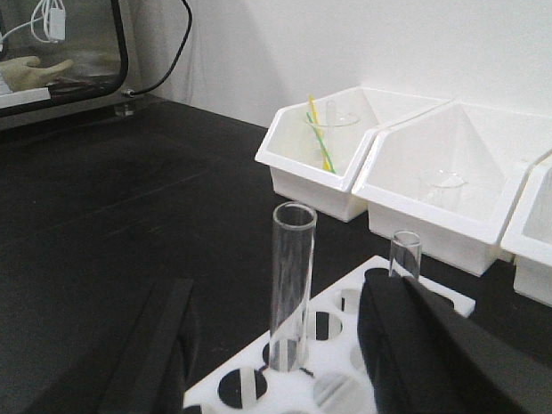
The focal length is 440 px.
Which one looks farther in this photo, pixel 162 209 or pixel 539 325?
pixel 162 209

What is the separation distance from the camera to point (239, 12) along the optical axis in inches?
33.85

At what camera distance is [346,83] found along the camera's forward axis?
73.7 centimetres

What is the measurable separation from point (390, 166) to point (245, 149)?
1.218 ft

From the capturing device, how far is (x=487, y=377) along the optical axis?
69mm

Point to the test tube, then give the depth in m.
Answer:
(291, 295), 0.191 m

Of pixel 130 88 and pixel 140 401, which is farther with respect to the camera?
pixel 130 88

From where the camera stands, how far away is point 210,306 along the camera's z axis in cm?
43.3

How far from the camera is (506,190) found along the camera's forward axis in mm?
401

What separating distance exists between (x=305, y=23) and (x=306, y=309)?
2.182ft

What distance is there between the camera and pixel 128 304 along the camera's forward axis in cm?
41.2

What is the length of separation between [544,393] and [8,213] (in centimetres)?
68.7

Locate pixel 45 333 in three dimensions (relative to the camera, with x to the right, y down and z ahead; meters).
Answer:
(-0.206, 0.113, 0.404)

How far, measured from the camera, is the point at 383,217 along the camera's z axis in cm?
49.1

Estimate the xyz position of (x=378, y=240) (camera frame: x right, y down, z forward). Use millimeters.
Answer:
(120, 39, 517)

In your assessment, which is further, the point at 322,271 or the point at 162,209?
the point at 162,209

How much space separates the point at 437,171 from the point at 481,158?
7.6 centimetres

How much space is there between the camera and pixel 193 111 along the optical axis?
1045mm
